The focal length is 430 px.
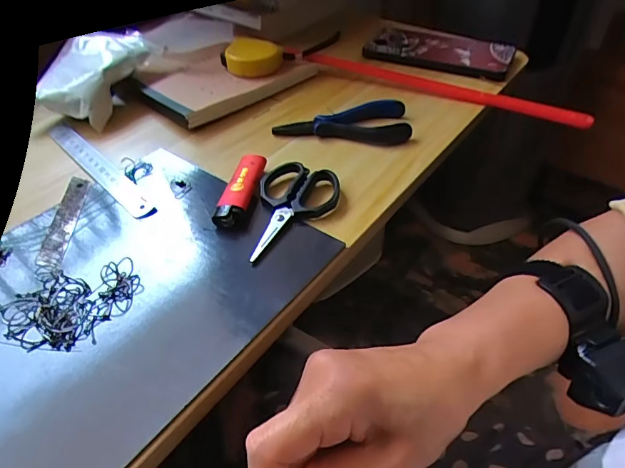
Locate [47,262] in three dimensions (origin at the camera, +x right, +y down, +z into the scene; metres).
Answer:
(-0.177, 0.019, 0.288)

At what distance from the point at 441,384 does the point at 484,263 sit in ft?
4.088

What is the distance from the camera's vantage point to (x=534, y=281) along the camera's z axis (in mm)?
293

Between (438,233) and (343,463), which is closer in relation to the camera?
(343,463)

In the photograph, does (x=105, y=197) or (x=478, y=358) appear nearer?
(x=478, y=358)

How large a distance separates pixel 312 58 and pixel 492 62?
203 millimetres

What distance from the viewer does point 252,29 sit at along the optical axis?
52.9cm

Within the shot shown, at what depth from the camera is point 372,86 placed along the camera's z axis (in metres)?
0.480

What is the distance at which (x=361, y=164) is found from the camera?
1.200 feet

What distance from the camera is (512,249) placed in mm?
1429

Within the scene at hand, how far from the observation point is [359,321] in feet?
3.931

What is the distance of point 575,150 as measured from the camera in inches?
49.32

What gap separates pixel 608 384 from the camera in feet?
0.833

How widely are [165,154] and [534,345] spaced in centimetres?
32.1

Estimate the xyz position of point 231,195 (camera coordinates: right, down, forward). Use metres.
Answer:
(-0.060, -0.028, 0.321)

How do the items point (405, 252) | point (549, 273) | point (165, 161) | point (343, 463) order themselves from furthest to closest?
point (405, 252)
point (165, 161)
point (549, 273)
point (343, 463)

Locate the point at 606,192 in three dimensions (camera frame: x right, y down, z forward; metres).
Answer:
(0.957, -0.134, 1.406)

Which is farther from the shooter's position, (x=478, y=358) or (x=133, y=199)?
(x=133, y=199)

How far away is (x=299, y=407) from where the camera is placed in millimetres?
205

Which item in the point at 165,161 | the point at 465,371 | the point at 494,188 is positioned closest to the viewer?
the point at 465,371

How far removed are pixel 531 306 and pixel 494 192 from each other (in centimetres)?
102.2

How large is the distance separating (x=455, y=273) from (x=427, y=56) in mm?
986

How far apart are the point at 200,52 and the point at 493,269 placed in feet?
3.760
